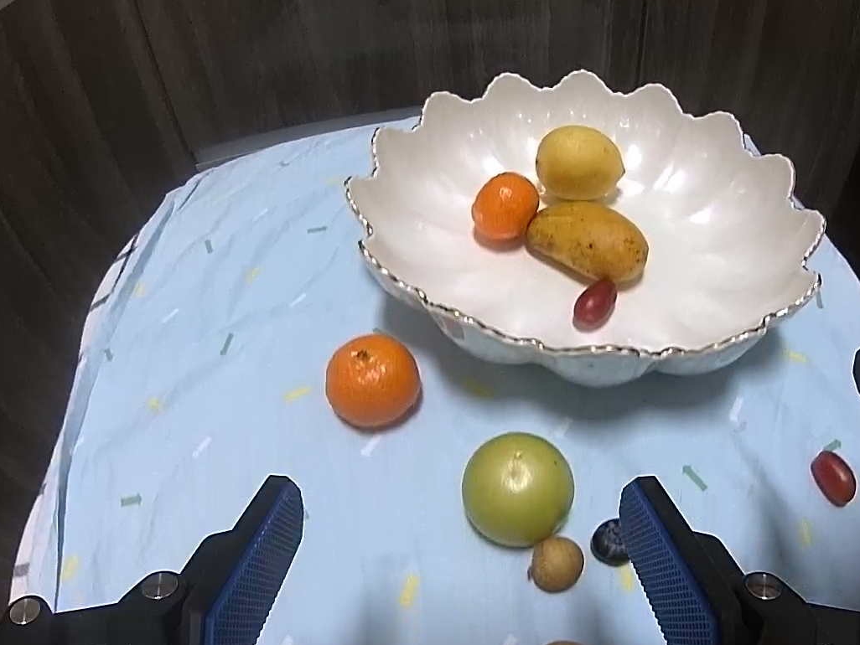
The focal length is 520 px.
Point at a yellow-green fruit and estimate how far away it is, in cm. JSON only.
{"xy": [581, 166], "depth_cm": 32.0}
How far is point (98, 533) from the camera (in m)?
0.22
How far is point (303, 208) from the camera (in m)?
0.39
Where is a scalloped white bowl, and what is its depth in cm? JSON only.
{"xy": [720, 219], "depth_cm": 32.5}
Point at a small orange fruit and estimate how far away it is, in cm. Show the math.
Pixel: (371, 374)
Endpoints: (327, 396), (417, 366)
Span in the image = √((417 - 327)² + (396 - 366)²) = 95 px
Actual span ≈ 4.7 cm
Depth = focal length × actual span / span in the image = 520 × 4.7 / 95 = 25.7 cm
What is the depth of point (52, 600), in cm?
18.9
